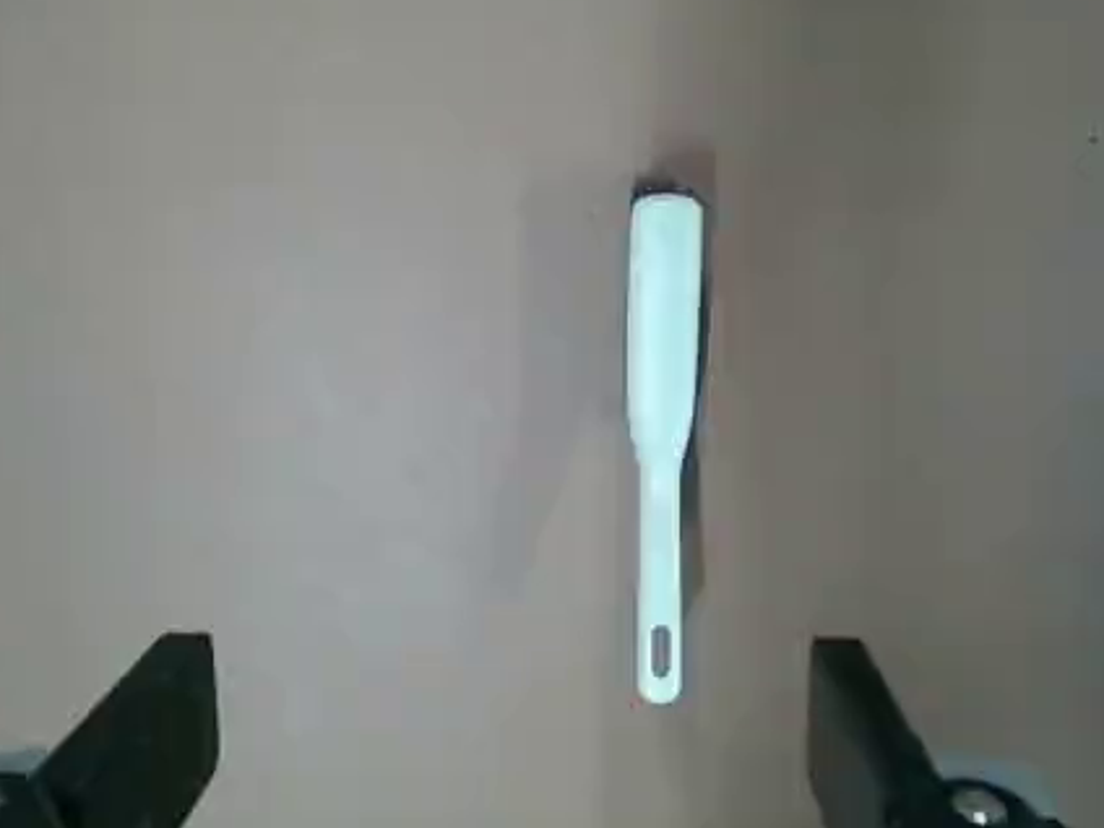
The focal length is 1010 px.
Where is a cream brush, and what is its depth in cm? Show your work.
Pixel: (665, 365)
Endpoints: (651, 701), (669, 191)
Apparent size = √((669 - 651)² + (701 - 191)²) = 510 px
True size ≈ 27.4 cm
Distance from the camera = focal length × true size / apparent size = 1010 × 27.4 / 510 = 54.3 cm
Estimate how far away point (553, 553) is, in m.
0.625
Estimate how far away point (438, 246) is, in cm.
60.1
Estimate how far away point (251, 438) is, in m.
0.616
